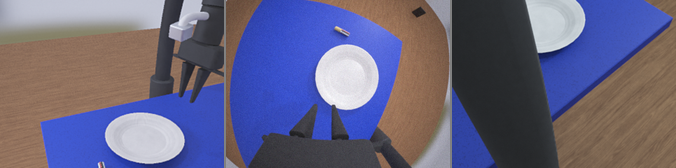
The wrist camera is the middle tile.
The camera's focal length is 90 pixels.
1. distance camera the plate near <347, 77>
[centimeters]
28.1
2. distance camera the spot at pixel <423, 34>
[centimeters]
140.1
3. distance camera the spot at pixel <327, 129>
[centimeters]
29.2
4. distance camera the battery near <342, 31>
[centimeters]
25.7
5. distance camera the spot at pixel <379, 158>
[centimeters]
148.9
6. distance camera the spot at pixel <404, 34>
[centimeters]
130.0
